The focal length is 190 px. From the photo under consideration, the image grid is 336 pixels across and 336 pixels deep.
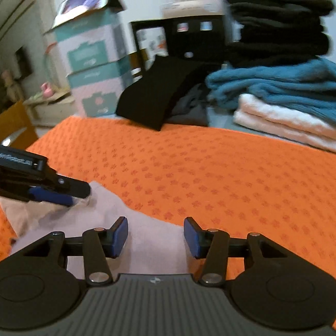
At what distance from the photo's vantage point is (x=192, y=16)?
600 millimetres

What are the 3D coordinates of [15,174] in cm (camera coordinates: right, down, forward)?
(-12.8, 0.4, 12.5)

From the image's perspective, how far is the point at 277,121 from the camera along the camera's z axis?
12.55 inches

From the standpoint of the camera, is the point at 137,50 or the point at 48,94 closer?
the point at 137,50

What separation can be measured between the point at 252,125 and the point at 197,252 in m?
0.338

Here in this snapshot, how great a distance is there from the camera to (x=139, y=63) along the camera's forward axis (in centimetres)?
61.6

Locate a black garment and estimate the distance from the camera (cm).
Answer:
(158,95), 39.9 cm

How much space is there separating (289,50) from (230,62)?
0.470ft

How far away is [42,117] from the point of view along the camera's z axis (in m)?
2.837

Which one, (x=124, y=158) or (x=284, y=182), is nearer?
(x=284, y=182)

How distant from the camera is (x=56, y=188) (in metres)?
0.159

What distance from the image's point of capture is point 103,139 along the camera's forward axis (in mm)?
414

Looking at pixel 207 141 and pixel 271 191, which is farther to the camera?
pixel 207 141

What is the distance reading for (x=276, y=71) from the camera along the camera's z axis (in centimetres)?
29.1

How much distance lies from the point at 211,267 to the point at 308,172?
297 millimetres

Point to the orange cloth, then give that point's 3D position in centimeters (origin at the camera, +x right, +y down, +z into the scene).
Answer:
(238, 180), at (10.5, 1.8, 27.1)

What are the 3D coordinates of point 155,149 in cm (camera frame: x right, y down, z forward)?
(-2.3, -3.4, 35.5)

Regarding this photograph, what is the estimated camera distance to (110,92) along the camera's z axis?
477 millimetres

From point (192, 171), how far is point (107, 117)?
33.6 centimetres
